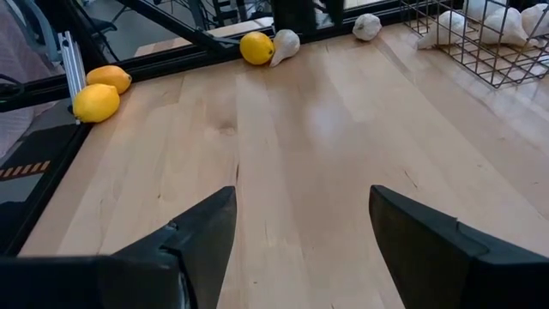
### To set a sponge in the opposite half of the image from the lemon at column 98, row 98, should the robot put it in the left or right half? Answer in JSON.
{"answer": "right"}

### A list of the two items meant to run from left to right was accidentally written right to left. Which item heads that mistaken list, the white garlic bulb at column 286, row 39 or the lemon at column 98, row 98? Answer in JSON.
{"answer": "the white garlic bulb"}

